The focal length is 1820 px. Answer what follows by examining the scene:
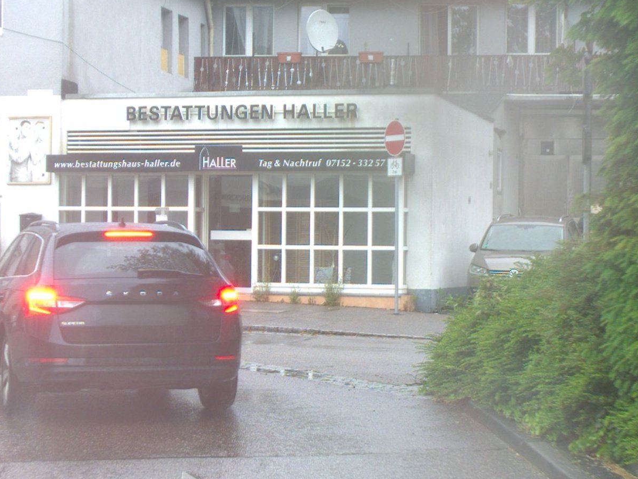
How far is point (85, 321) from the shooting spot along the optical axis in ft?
41.9

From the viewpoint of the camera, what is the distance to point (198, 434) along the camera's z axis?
12.8m

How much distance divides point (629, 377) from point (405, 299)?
70.1 feet

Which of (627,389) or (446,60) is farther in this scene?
(446,60)

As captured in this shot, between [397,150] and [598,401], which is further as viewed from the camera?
[397,150]

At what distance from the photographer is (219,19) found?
42.7 meters

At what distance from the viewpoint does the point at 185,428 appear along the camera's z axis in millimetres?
12927

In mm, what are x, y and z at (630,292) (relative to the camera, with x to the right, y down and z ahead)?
(1684, 283, 9905)

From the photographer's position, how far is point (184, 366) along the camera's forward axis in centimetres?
1290

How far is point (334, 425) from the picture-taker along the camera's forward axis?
13.2 metres

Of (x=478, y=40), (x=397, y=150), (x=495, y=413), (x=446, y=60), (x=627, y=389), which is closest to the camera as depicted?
(x=627, y=389)

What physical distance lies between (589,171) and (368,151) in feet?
38.5

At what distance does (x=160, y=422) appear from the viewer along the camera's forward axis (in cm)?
1296

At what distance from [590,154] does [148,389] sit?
1193 inches

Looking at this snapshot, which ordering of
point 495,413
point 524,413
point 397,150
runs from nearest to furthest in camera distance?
1. point 524,413
2. point 495,413
3. point 397,150

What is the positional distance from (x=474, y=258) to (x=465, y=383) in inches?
786

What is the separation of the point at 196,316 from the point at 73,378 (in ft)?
3.20

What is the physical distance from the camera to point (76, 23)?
3391cm

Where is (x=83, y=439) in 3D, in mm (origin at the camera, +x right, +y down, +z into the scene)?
(-1652, 1397, 12722)

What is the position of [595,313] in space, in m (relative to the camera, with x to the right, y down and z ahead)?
(1.70, 0.45, 11.22)

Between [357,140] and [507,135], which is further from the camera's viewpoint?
[507,135]

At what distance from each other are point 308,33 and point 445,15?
3259mm

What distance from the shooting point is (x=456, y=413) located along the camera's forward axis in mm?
13885
